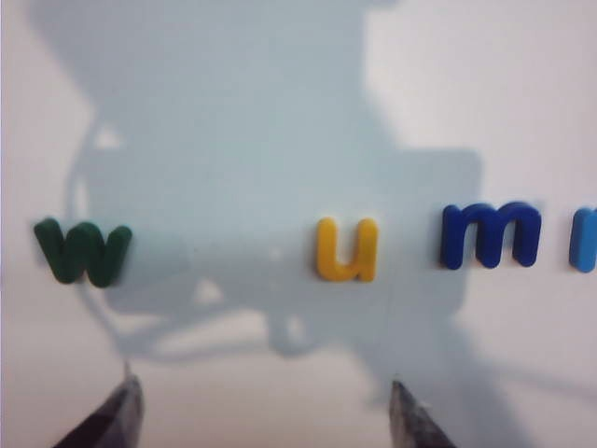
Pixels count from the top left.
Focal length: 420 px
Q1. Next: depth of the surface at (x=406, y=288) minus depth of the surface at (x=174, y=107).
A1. 2.2 cm, approximately.

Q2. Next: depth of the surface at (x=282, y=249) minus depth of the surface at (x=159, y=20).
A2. 2.6 cm, approximately.

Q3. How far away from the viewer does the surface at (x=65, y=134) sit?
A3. It's roughly 14.4 cm from the lens.

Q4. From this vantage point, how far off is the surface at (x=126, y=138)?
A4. Somewhere near 14.5 cm.

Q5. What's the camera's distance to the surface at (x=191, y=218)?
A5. Approximately 15.4 cm.

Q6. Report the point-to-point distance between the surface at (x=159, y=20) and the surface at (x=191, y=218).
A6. Around 6.5 cm.

